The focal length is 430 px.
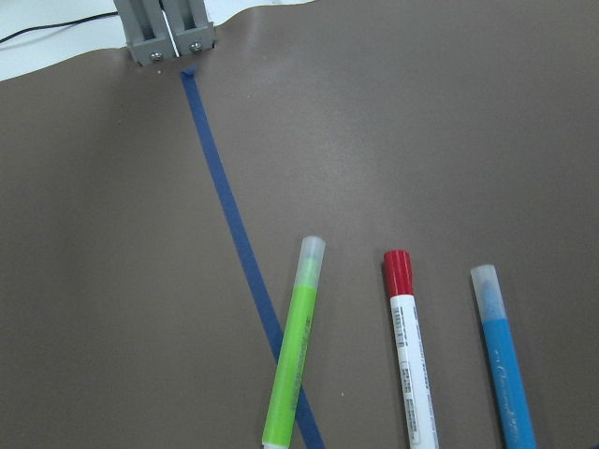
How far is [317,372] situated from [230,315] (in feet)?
0.21

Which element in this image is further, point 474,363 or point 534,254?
point 534,254

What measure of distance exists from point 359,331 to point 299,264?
0.189ft

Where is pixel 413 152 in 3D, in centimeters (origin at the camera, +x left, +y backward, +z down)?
(-8.7, -33.2, -5.6)

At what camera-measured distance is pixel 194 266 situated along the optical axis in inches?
11.55

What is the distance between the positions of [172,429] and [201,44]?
0.952 feet

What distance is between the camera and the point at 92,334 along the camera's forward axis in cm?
27.4

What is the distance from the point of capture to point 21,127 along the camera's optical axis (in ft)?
1.11

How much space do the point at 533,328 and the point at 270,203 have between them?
7.62 inches

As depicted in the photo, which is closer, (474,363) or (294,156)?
(474,363)

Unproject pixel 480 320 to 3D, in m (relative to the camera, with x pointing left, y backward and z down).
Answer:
(-0.117, -0.280, 0.061)

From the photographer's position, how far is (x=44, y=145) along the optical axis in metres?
0.33

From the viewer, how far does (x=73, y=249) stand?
298 mm

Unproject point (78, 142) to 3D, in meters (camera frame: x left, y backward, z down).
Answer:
(0.170, -0.333, -0.064)

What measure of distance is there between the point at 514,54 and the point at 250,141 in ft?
0.79

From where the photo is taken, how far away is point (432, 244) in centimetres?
30.1

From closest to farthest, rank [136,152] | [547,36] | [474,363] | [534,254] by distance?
[474,363], [534,254], [136,152], [547,36]

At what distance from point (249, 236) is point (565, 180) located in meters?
0.24

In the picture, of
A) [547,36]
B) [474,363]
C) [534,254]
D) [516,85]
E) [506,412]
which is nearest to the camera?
[506,412]

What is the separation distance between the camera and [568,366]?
0.883ft

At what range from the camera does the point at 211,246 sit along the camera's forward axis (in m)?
0.30

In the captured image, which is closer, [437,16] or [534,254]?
[534,254]

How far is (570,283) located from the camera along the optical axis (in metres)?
0.29
